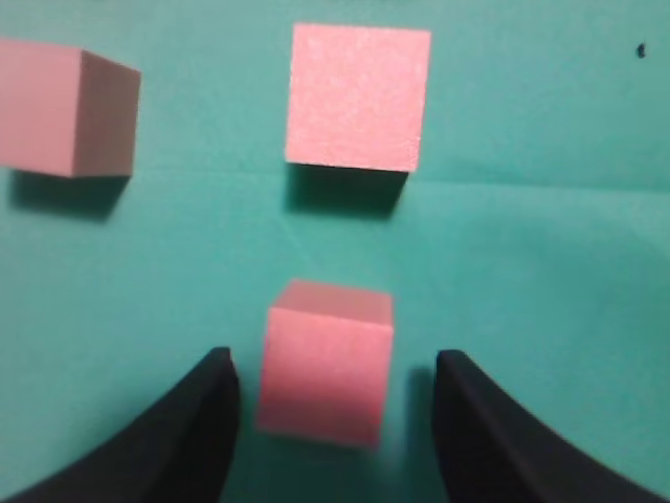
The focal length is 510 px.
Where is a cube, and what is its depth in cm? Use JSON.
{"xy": [329, 340], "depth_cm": 12.0}
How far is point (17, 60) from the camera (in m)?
0.119
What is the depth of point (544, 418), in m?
0.151
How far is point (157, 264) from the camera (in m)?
0.154
